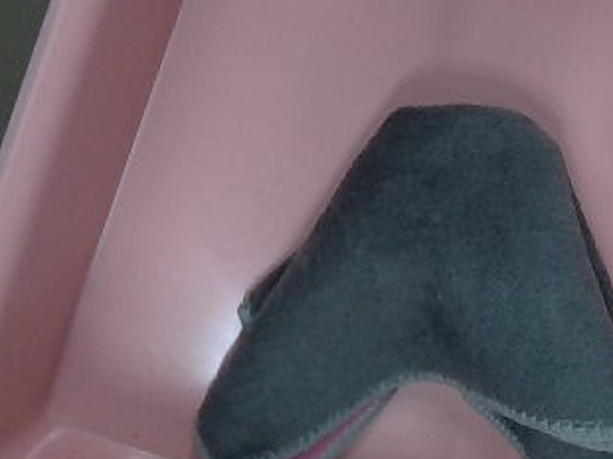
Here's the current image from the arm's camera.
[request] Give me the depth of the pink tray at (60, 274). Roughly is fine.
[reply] approx. 32 cm
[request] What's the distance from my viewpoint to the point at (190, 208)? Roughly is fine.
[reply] approx. 35 cm
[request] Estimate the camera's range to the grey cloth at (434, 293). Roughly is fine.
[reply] approx. 30 cm
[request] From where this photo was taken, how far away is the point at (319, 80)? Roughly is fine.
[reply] approx. 34 cm
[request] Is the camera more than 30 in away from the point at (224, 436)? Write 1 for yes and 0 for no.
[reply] 0
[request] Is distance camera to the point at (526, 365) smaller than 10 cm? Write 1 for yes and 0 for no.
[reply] 0
